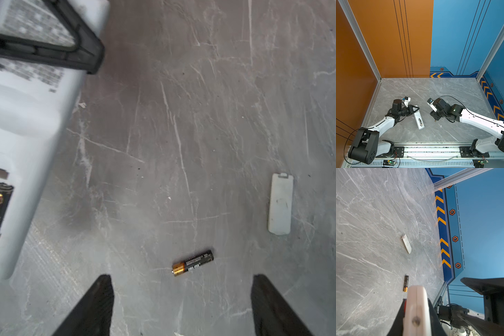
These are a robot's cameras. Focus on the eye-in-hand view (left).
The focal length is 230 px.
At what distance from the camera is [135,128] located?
0.864ft

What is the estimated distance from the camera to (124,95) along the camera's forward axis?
268 millimetres

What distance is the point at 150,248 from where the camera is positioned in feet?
0.816

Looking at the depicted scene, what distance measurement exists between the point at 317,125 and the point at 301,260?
0.149 meters

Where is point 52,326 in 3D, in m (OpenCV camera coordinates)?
(-0.107, 0.140, 0.239)

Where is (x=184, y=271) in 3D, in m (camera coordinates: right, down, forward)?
(0.017, 0.096, 0.239)

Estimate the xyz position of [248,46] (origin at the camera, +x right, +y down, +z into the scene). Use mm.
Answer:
(102, -143, 279)

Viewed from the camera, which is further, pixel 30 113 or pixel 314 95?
pixel 314 95

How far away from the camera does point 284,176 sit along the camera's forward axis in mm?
250

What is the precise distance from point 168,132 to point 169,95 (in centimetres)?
4.2

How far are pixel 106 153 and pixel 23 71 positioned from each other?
13.5 centimetres

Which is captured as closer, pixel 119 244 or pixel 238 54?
pixel 119 244

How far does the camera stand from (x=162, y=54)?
275 millimetres

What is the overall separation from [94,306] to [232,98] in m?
0.246

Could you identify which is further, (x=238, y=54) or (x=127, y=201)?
(x=238, y=54)

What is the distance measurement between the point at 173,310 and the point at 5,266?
155 mm

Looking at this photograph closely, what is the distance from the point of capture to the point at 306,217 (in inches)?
10.07

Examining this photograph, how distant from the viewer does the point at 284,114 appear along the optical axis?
27.0 cm

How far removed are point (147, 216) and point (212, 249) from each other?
0.251ft

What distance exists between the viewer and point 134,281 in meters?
0.245

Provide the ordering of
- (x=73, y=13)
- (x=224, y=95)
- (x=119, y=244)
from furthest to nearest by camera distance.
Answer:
(x=224, y=95), (x=119, y=244), (x=73, y=13)

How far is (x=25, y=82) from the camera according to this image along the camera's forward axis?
13.1cm

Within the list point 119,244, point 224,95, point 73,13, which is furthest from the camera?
point 224,95
